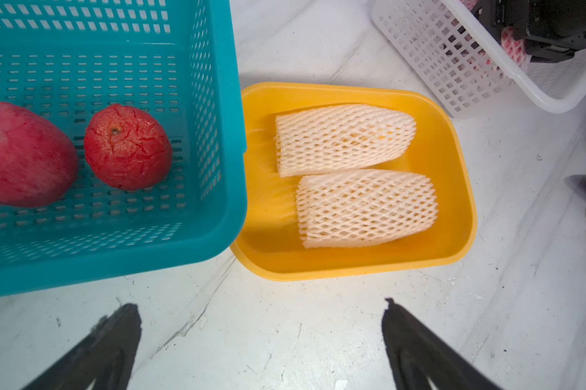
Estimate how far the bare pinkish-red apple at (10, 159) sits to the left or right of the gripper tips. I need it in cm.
Left 17.8 cm.
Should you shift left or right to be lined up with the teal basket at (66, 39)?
Left.
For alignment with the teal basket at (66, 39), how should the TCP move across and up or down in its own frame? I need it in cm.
Left 21.2 cm / up 9.5 cm.
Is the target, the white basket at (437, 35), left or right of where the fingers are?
Right.
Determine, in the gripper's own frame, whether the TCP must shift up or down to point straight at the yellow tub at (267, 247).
Down.
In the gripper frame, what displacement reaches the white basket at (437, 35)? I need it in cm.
Right 20.5 cm / up 10.0 cm / forward 27.0 cm.
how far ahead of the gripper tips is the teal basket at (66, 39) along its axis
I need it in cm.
About 23.4 cm.
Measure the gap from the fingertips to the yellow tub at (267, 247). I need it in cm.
About 15.8 cm.
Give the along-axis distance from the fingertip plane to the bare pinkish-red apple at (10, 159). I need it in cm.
About 9.6 cm.
